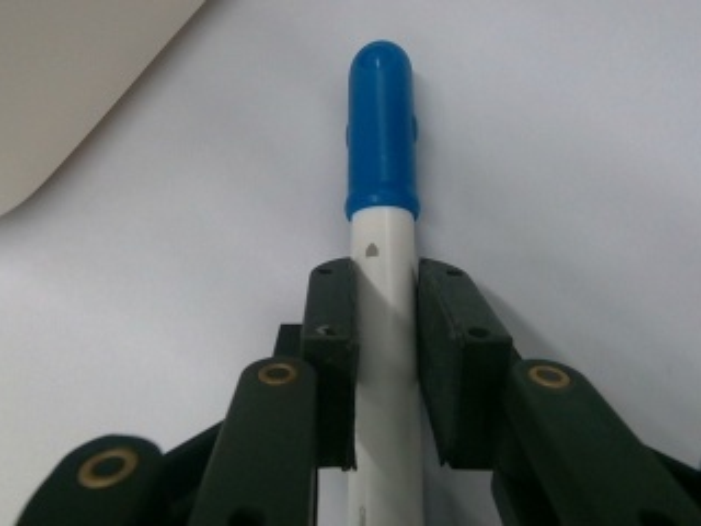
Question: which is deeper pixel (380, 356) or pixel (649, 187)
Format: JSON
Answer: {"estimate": "pixel (649, 187)"}

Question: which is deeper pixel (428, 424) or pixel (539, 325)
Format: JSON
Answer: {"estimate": "pixel (539, 325)"}

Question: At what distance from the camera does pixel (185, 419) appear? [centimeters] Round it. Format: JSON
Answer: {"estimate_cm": 11}

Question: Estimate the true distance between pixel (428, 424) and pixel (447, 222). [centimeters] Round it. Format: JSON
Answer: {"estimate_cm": 5}

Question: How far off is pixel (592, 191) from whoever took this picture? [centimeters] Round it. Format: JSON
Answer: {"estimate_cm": 12}

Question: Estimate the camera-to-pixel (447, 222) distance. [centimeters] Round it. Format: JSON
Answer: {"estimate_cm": 12}

